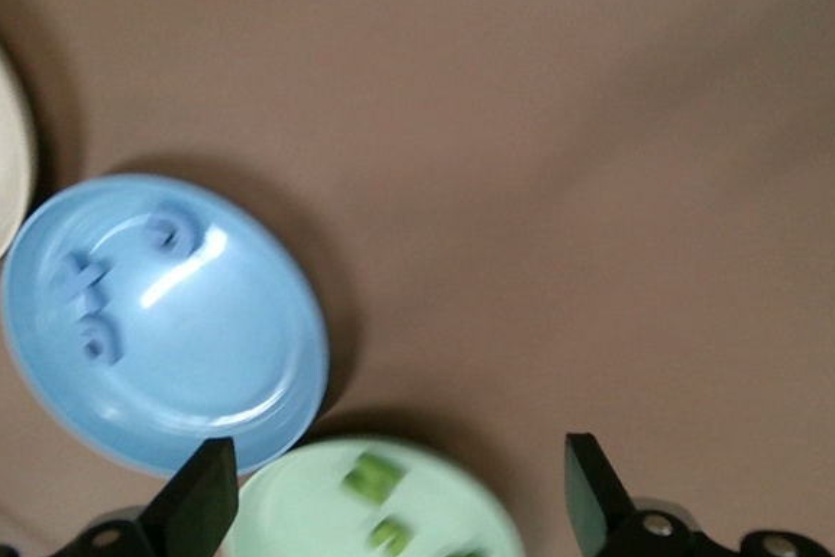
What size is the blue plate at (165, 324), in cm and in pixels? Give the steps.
True size: about 20.3 cm
Edges: (43, 205), (286, 449)
Apparent size = sqrt((286 - 43)^2 + (449 - 205)^2) = 344 px
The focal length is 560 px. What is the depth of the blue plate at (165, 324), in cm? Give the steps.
Distance from the camera = focal length * true size / apparent size = 560 * 20.3 / 344 = 33.0 cm
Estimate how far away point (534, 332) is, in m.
0.329
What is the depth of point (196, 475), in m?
0.125
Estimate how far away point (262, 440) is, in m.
0.359
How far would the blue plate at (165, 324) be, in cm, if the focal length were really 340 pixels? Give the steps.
Distance from the camera = focal length * true size / apparent size = 340 * 20.3 / 344 = 20.1 cm
